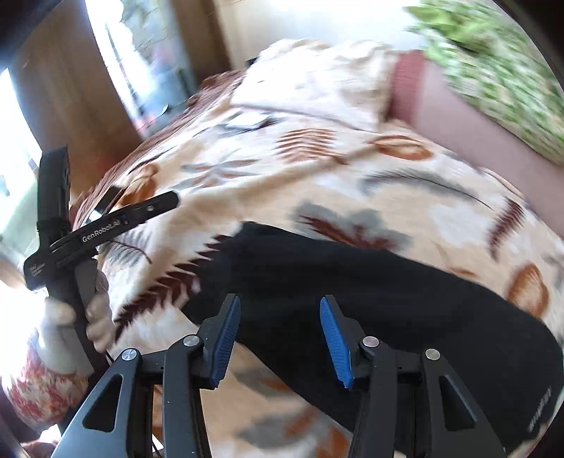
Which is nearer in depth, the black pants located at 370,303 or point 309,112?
the black pants located at 370,303
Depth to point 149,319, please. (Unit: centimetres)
21.8 centimetres
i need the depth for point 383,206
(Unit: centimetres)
28.0 centimetres
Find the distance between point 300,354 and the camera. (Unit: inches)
7.1 inches
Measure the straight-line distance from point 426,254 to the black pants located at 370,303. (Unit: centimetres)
11.5 centimetres
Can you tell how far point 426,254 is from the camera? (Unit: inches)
9.0 inches
